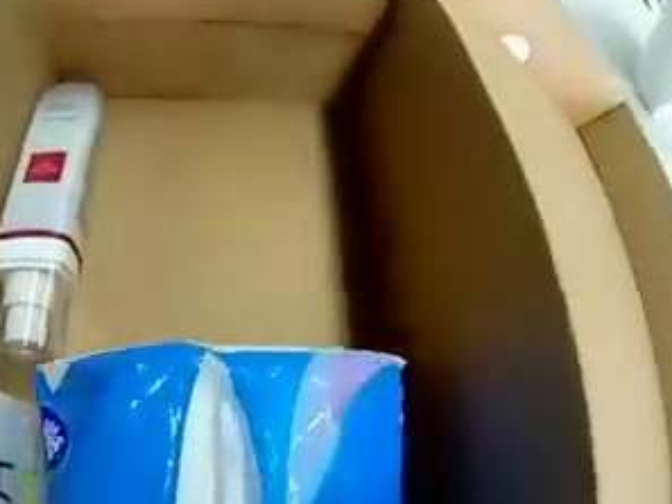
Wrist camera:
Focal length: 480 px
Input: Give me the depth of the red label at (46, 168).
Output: About 14.6 centimeters.
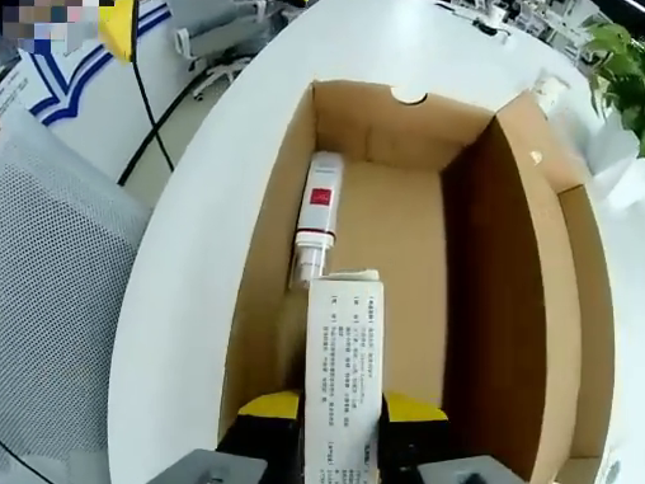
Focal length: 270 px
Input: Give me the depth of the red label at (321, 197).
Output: About 20.2 centimeters.
